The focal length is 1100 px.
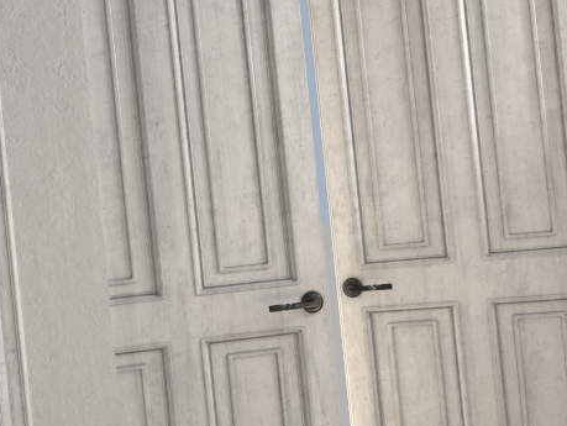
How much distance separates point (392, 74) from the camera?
4346mm

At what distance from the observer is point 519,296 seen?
4247 mm

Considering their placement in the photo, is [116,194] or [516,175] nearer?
[116,194]

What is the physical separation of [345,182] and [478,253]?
59 cm

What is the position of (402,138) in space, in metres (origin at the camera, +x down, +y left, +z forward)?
(-0.29, -0.47, 4.35)

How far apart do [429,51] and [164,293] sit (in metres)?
1.41

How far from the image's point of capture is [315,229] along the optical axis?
4.00 metres

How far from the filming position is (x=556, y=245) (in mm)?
4223

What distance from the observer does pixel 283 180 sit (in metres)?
3.99

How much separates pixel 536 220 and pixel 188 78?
56.9 inches

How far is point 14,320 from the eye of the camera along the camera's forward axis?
3.80 meters

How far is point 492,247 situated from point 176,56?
4.70 ft

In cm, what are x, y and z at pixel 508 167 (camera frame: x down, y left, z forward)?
(-18, -87, 426)

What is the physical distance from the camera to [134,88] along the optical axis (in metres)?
3.91

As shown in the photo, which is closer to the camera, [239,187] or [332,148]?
[239,187]

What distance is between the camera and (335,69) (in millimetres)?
4380

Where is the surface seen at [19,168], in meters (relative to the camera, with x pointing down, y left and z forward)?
(-0.16, 0.92, 3.81)

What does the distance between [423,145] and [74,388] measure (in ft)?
5.35

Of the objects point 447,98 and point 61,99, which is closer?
point 61,99

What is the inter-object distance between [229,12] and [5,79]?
833mm

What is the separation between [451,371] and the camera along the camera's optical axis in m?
4.34
